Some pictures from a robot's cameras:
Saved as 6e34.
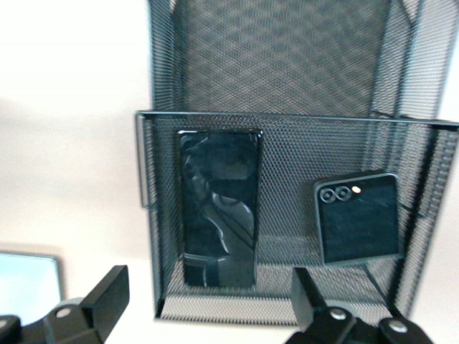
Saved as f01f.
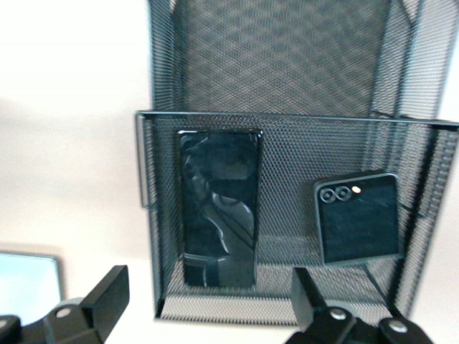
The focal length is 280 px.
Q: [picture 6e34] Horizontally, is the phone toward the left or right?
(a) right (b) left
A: (a)
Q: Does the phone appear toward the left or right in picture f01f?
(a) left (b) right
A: (b)
